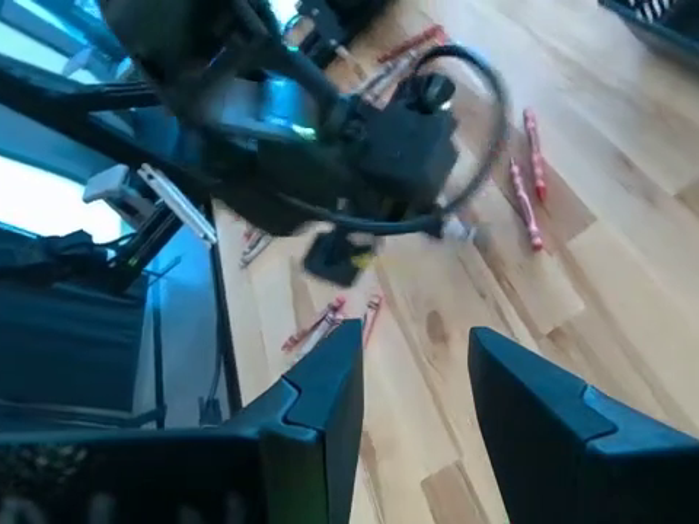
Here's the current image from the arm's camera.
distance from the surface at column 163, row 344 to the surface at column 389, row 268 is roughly 84.0 inches
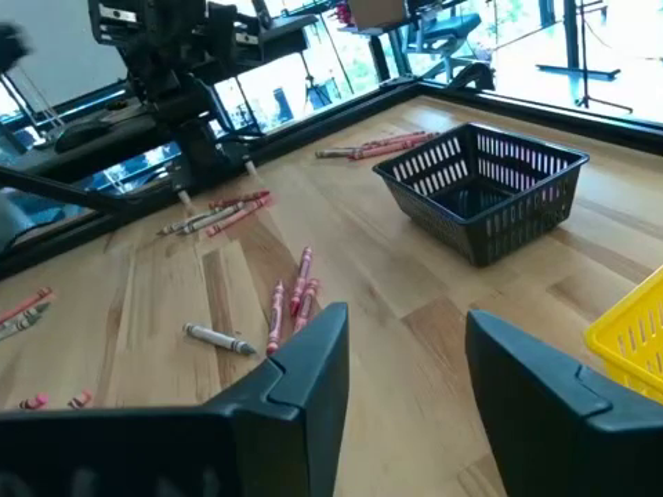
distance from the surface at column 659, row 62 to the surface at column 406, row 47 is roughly 69.8 inches
